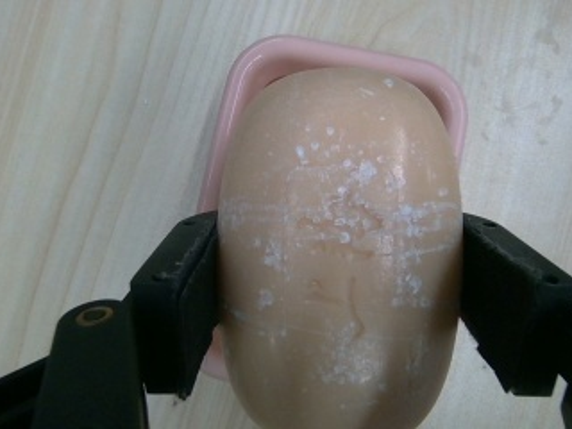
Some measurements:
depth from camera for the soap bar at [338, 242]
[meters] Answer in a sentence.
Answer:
The distance between the lens and the soap bar at [338, 242] is 0.073 m.
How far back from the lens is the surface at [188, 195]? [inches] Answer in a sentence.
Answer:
Measured from the camera, the surface at [188, 195] is 6.7 in away.
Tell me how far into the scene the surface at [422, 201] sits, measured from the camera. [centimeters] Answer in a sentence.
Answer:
In camera coordinates, the surface at [422, 201] has a depth of 7.5 cm.
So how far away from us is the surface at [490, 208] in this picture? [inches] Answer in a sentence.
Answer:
The surface at [490, 208] has a depth from the camera of 6.2 in.
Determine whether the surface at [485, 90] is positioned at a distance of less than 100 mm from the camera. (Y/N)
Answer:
N
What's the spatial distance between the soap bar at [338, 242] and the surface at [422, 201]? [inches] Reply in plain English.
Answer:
Straight-line distance, the soap bar at [338, 242] to the surface at [422, 201]: 0.7 in.
